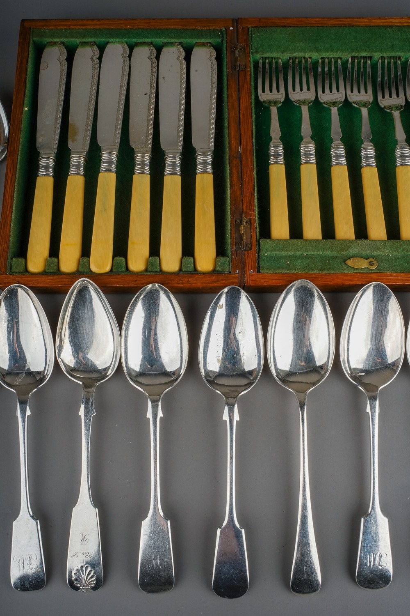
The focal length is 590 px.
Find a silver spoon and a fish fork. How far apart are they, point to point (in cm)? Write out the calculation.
Silver spoon: at (231, 380), depth ≈ 44.9 cm
Fish fork: at (367, 147), depth ≈ 50.2 cm
Offset across the image ≈ 22.3 cm
Depth offset = 50.2 - 44.9 = 5.3 cm
Total distance = sqrt(offset across the image^2 + depth offset^2) = sqrt(22.3^2 + 5.3^2) = 22.9 cm
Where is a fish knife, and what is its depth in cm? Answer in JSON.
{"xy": [46, 151], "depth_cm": 49.9}
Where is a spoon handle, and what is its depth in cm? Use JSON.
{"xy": [85, 518], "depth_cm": 41.7}
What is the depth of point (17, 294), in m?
0.456
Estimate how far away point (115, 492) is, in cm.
43.9
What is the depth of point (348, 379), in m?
0.462
